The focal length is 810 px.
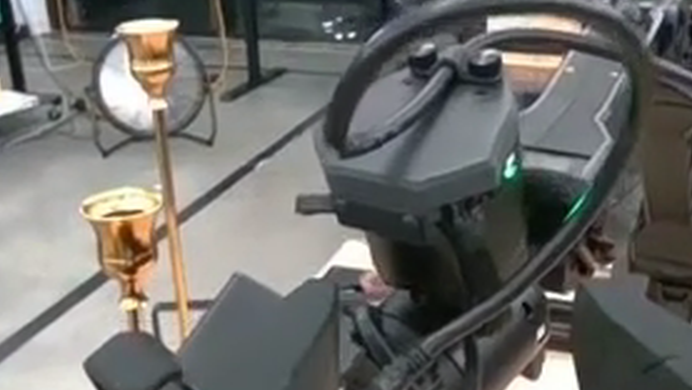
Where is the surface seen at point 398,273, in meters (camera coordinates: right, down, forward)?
(0.019, 0.028, 0.293)

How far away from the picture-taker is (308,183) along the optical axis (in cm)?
350.1

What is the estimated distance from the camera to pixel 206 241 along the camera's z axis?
3.008 m

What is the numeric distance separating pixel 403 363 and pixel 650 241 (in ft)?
1.673

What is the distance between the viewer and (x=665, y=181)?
0.687m

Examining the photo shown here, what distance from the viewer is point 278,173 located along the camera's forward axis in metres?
3.650

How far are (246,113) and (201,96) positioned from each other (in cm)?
47.2

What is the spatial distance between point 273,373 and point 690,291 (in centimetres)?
76.2

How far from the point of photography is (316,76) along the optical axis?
521.7 cm

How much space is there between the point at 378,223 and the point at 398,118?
0.036m

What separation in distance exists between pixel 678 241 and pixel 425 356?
19.97 inches

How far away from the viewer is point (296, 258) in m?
2.833

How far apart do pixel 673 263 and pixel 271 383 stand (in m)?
0.735

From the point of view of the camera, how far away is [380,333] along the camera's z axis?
0.297m

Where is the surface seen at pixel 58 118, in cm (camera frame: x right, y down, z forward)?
(-150.5, -40.1, 432.4)

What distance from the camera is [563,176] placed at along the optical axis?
0.340 meters

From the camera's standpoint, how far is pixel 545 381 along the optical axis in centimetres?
78.5

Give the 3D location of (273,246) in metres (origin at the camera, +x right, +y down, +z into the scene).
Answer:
(-0.256, 0.183, 2.934)
